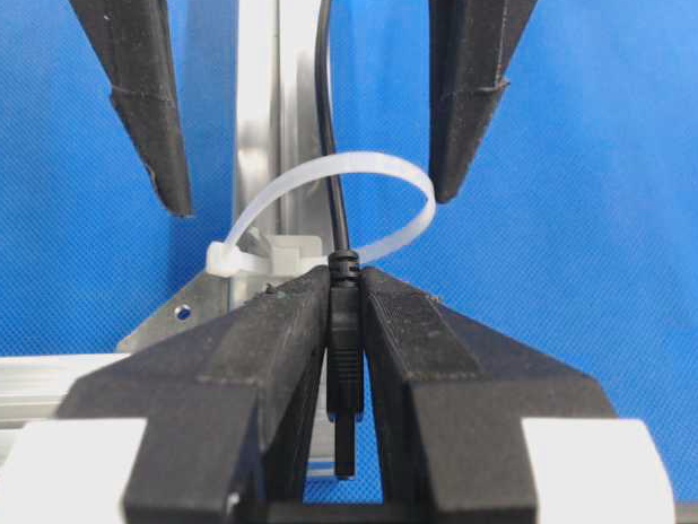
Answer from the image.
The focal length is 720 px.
Range to the spot at [669, 323]? Give it in millimetres. Roughly is fine. Just the number.
Answer: 223
Determine whether the spot at [268, 188] is located at a distance greater than 210mm from the camera.
Answer: No.
Camera distance of the spot at [546, 245]? Give it in millimetres. Roughly is fine. Just the number.
Answer: 233
how far is it the spot at [439, 278] to the spot at [329, 514]
Give it in millimetres. Roughly is fine. Just the number.
Answer: 160
In this photo, does the spot at [329, 514] lie less than 120mm from the point the shot was taken from?
Answer: Yes.
In the actual world, the spot at [35, 385] is how far from the spot at [268, 188]? Give it in millimetres. Roughly is fine. Just the number.
Answer: 78
The spot at [614, 324] and the spot at [546, 245]: distance? Give it in millimetres. Roughly is fine. Just the number.
Answer: 32
